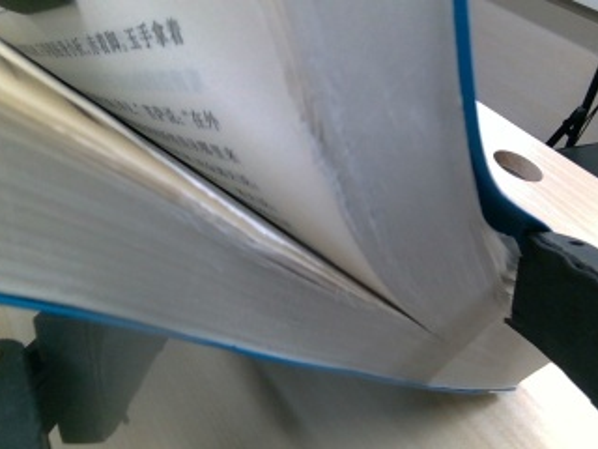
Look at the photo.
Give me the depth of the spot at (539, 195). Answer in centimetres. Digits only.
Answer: 35.5
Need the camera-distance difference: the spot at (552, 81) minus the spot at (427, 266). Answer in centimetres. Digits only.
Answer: 114.8
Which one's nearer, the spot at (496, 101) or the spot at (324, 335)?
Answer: spot at (324, 335)
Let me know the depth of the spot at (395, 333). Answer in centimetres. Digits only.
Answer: 9.9
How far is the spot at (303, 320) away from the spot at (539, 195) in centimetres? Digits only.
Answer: 34.9
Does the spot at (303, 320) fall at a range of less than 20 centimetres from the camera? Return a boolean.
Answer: true
